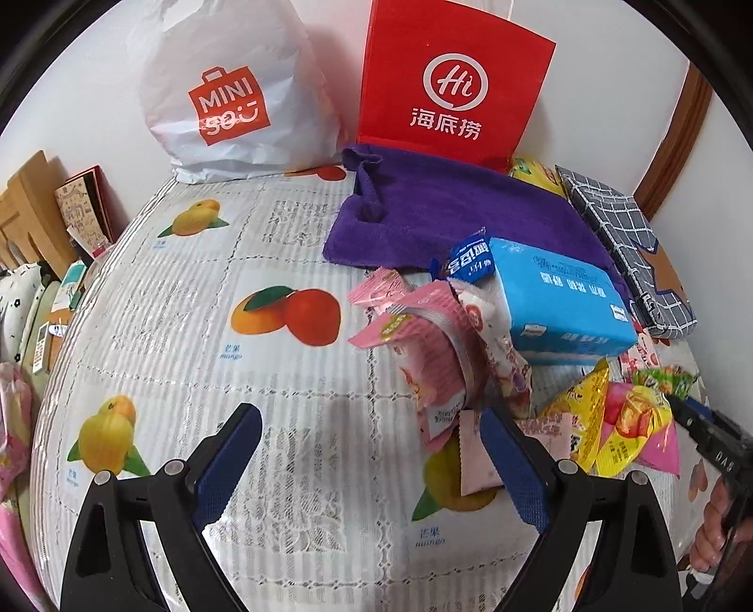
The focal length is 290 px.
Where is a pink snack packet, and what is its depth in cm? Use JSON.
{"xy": [427, 330], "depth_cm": 14.5}
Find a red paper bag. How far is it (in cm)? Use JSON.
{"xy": [469, 90], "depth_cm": 25.9}
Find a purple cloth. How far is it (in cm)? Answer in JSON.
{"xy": [412, 207], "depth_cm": 31.1}
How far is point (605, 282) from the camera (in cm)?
20.1
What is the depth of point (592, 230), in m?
0.333
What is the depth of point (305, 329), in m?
0.203
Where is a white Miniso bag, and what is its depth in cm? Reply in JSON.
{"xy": [234, 96], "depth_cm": 22.2}
